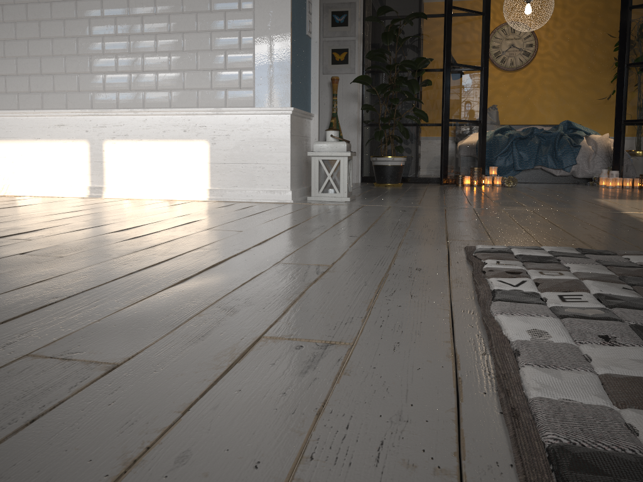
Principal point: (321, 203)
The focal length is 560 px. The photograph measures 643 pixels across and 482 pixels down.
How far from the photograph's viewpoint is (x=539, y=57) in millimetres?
8191

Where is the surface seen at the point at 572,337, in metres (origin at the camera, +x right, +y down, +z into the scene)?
(0.40, 0.21, 0.87)

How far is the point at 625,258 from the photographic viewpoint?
1.55 meters

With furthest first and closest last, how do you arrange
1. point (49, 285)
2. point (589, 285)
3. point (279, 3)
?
point (279, 3) > point (49, 285) > point (589, 285)

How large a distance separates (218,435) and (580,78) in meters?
8.68

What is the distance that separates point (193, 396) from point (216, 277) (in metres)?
0.71

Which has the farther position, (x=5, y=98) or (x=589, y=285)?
(x=5, y=98)

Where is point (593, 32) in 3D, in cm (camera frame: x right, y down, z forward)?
(392, -245, 801)

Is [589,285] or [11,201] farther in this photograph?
[11,201]

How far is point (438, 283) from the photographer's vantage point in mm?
1325

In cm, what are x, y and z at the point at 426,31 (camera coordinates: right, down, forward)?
(112, -184, 594)

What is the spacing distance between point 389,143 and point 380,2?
1606mm

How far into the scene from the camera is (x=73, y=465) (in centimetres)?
54

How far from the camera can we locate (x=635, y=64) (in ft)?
17.8

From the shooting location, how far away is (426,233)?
2143 millimetres

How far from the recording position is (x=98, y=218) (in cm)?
261

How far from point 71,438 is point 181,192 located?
3144 millimetres

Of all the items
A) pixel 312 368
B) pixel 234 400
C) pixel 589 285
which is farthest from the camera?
pixel 589 285

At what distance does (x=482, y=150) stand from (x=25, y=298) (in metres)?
5.31

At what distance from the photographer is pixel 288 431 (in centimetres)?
61

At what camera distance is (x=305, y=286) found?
1.29 metres

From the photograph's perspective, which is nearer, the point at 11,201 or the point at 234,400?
the point at 234,400

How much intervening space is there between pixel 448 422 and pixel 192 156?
3205 millimetres
